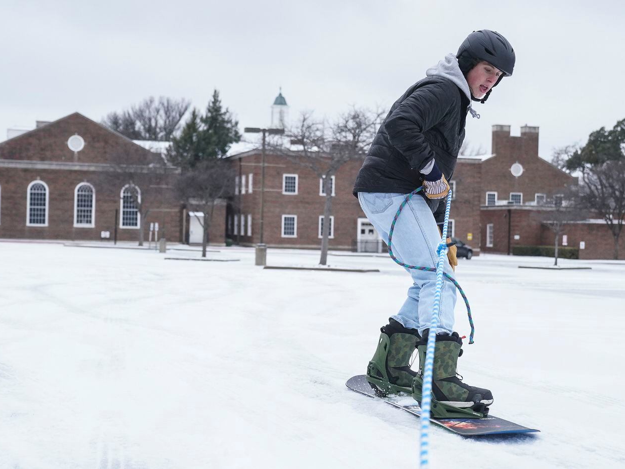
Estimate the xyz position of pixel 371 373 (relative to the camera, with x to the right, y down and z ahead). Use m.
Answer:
(0.36, 0.85, 4.19)

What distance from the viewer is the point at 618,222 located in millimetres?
43670

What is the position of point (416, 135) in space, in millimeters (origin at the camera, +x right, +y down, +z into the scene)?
(543, -516, 3598)

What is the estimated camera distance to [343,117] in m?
25.1

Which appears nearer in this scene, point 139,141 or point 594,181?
point 594,181

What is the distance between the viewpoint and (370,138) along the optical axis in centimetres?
2505

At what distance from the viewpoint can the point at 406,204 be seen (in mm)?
3903

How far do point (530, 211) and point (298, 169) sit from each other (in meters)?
17.8

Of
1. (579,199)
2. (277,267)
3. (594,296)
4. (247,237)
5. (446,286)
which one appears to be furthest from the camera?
(247,237)

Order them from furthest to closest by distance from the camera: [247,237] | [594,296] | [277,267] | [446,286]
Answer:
[247,237], [277,267], [594,296], [446,286]

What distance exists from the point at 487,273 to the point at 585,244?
23.5 m

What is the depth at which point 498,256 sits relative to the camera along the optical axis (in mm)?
49859

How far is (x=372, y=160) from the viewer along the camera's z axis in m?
4.02

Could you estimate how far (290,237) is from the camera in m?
50.2

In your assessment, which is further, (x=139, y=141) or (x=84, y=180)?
(x=139, y=141)

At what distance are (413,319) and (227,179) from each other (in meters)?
35.5

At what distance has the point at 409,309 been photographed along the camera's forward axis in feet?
13.4

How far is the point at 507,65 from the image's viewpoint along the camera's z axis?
149 inches

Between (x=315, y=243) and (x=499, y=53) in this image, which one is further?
(x=315, y=243)

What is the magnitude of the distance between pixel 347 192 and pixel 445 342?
46756mm

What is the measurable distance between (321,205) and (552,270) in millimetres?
24452

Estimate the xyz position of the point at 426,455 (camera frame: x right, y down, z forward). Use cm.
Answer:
(35, 68, 211)

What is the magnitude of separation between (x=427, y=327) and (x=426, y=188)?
765 millimetres
